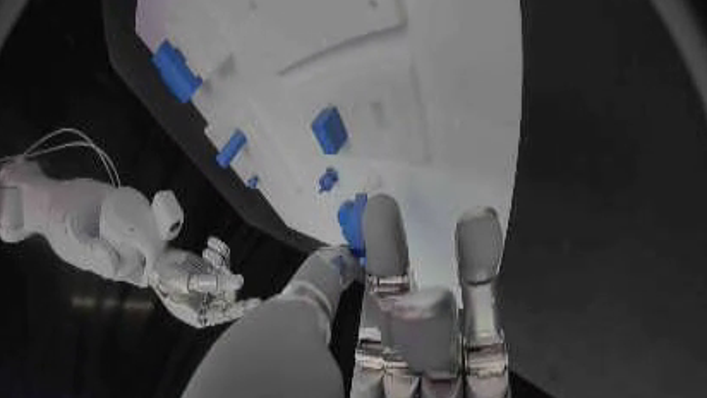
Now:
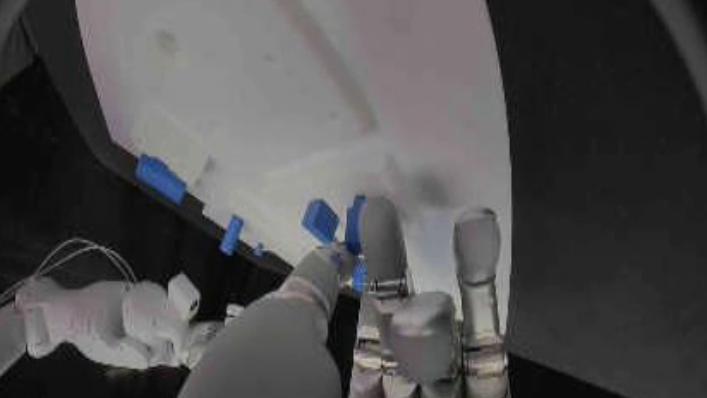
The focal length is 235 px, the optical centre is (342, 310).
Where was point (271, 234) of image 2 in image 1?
[270, 159]
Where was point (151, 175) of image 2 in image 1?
[168, 68]
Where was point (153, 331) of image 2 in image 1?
[127, 239]
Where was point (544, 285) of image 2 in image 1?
[541, 258]
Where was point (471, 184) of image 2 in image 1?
[486, 109]
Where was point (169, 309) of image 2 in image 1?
[149, 222]
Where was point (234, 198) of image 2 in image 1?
[242, 110]
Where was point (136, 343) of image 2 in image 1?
[107, 248]
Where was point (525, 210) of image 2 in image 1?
[534, 153]
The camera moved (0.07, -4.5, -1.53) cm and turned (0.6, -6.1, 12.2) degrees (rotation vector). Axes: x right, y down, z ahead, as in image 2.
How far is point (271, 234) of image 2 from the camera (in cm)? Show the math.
Same point in image 1: (270, 159)
Lens distortion: too large to triangulate
Estimated depth ≈ 28.8 cm
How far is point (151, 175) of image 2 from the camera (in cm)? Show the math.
Same point in image 1: (168, 68)
Lens distortion: too large to triangulate
Estimated depth ≈ 18.5 cm
